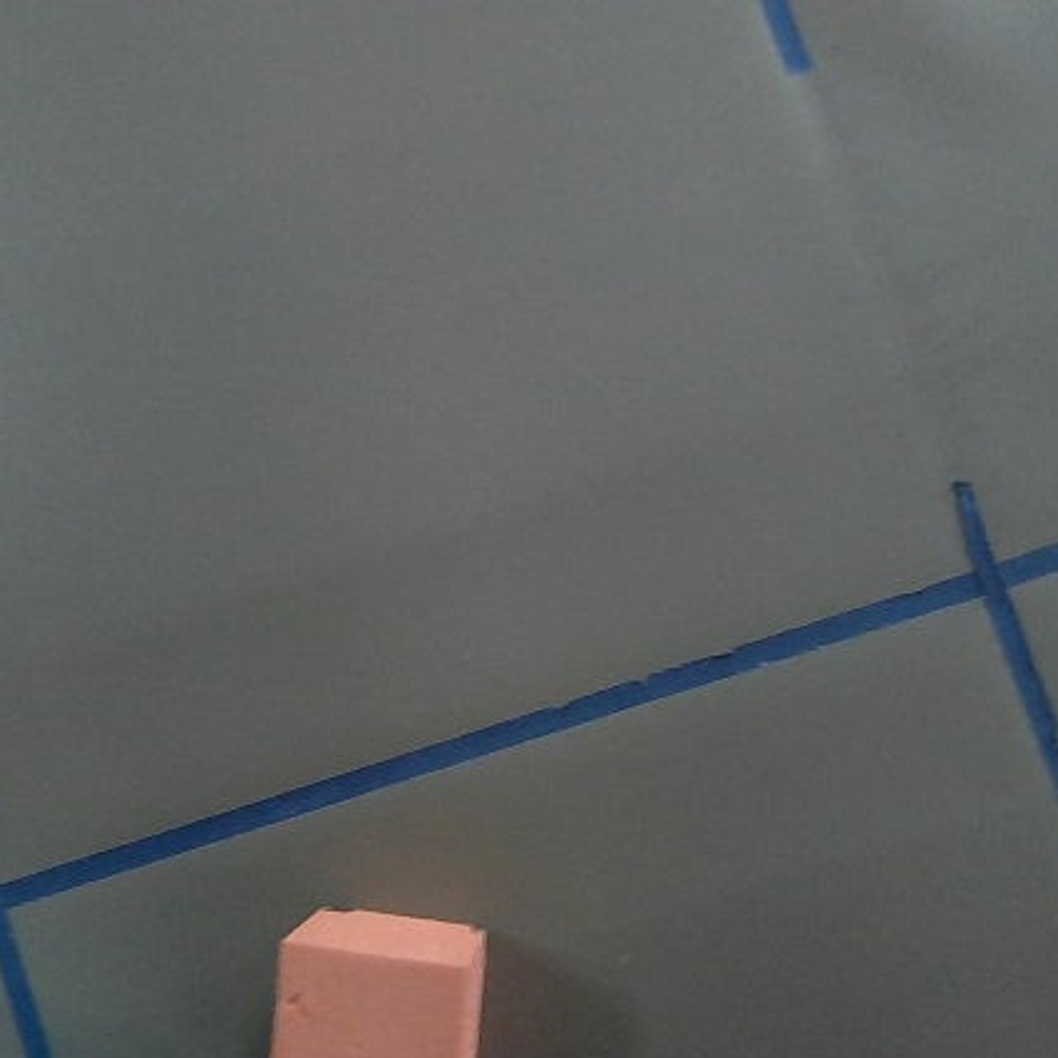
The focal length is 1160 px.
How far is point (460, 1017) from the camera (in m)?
0.373
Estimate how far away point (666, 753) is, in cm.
42.9
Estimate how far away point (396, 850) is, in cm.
43.5
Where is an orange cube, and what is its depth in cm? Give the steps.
Pixel: (381, 992)
Opposite edges: (274, 1018), (477, 1036)
Size in the image = sqrt((477 - 274)^2 + (1036 - 1018)^2) = 204 px
Actual size ≈ 6.7 cm
Distance from the camera = focal length * actual size / size in the image = 1160 * 6.7 / 204 = 38.1 cm
